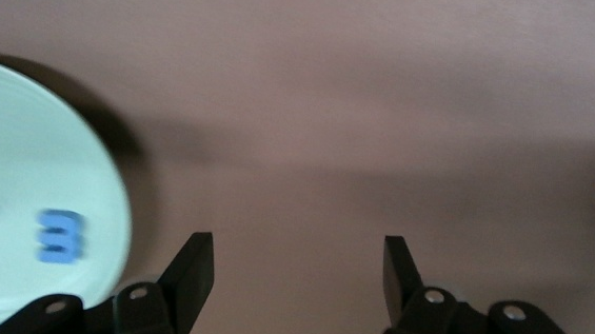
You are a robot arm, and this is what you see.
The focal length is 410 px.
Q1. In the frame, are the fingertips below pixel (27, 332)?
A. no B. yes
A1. A.

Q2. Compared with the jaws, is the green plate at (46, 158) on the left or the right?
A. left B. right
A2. A.

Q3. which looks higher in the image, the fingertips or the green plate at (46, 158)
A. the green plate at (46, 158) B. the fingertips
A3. A.

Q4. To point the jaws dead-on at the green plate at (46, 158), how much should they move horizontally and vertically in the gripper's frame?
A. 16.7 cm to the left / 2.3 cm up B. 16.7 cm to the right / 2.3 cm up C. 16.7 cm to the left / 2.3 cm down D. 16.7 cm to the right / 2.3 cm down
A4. A.

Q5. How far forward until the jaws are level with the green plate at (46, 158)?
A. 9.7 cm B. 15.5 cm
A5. A.

